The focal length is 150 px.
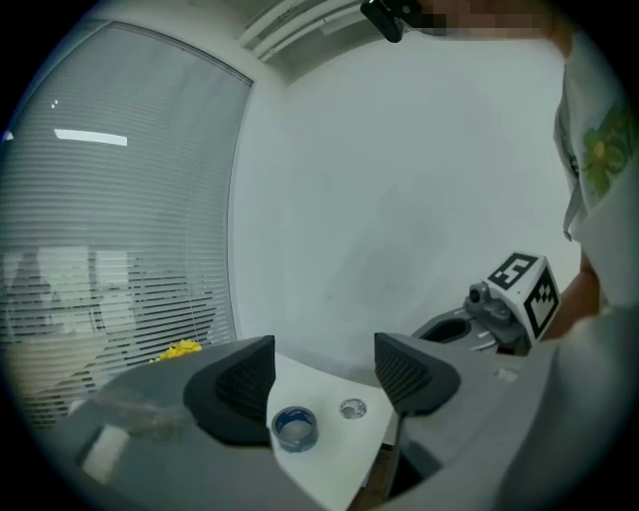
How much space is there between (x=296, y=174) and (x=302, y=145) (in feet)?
0.58

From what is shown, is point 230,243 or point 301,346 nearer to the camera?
point 230,243

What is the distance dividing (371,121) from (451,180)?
42.2cm

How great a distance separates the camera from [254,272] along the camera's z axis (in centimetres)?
65.8

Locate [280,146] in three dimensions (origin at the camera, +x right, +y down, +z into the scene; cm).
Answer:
(-26.2, -68.1, 80.1)

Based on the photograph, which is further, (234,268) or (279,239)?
(279,239)

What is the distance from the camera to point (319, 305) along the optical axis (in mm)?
683

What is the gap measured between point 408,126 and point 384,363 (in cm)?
75.8

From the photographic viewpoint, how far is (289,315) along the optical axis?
0.79m

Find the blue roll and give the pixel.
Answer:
(296, 429)

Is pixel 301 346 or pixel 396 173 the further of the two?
pixel 301 346

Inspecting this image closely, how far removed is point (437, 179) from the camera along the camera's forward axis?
1.375 feet

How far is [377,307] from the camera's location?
1.785ft

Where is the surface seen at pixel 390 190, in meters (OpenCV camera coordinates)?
(0.257, -0.244, 0.509)

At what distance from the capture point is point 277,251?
0.78 meters

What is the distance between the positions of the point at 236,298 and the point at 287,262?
12.21 inches

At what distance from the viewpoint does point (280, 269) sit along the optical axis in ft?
2.58

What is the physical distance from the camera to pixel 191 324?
1.354 ft
